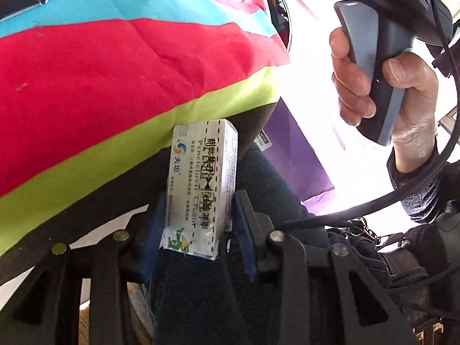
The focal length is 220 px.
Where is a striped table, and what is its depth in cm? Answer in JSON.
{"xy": [57, 89], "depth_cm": 8.0}
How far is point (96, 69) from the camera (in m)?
0.096
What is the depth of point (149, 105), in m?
0.116
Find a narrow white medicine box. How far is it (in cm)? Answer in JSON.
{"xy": [200, 187], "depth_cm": 11.2}
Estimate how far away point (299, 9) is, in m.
0.483
